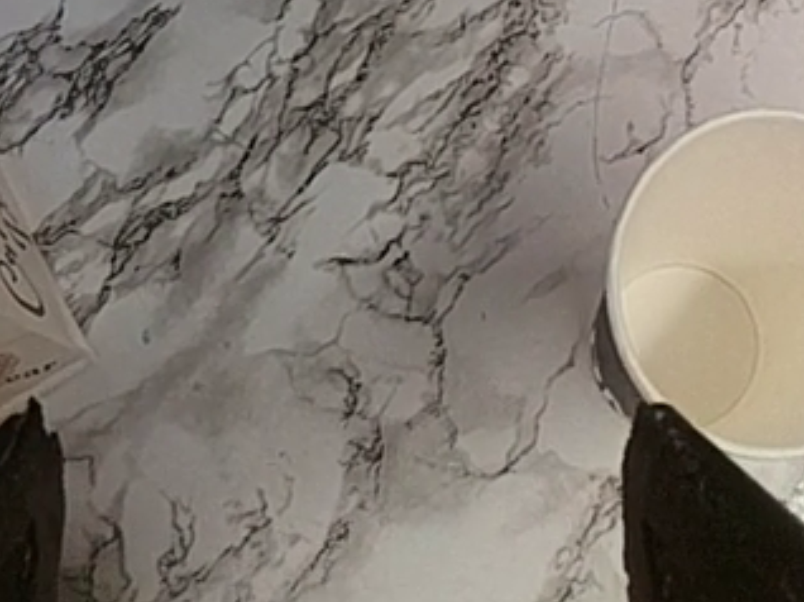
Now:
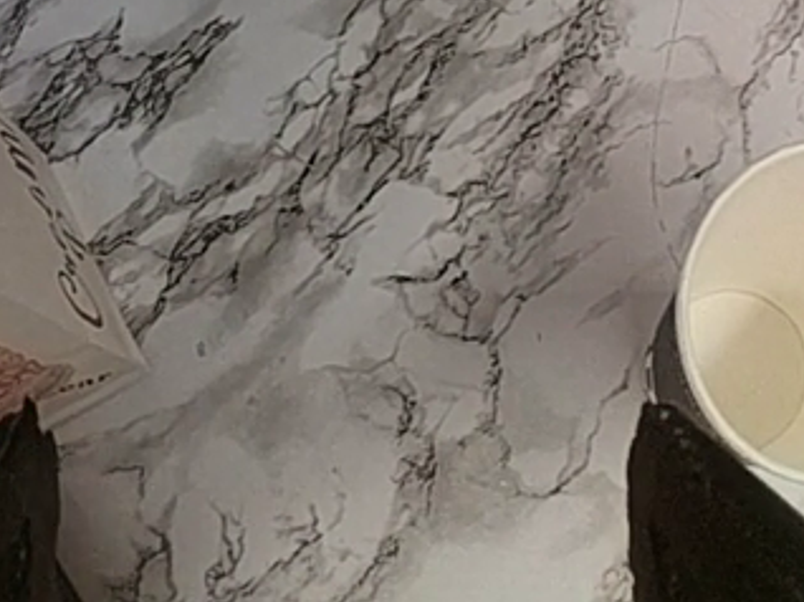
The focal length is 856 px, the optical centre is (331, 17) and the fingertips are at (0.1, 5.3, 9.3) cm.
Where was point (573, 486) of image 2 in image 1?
[522, 465]
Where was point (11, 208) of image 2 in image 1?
out of view
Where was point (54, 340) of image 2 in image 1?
out of view
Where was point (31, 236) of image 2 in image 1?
out of view
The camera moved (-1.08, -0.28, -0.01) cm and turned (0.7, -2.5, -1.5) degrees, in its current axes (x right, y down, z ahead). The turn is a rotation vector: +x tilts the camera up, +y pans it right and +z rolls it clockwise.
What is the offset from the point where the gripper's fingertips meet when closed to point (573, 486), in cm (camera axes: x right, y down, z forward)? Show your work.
In image 1: (522, 465)
Lens distortion: too large to triangulate
Depth ≈ 25.5 cm
Right of the camera ≈ 8.3 cm
Down from the camera ≈ 16.1 cm
From the fingertips = (right, down, depth) − fingertips = (8.3, 16.1, 25.5) − (0.1, 5.3, 9.3) = (8.2, 10.8, 16.2) cm
Would closing now pinch that exact spot? no
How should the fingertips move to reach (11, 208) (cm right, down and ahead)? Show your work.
In image 1: out of view, so can't triangulate
Depth ≈ 24.6 cm
Right of the camera ≈ -9.9 cm
Down from the camera ≈ 5.9 cm
From the fingertips = (right, down, depth) − fingertips = (-9.9, 5.9, 24.6) − (0.1, 5.3, 9.3) = (-10.0, 0.6, 15.3) cm
Would closing now pinch that exact spot? no
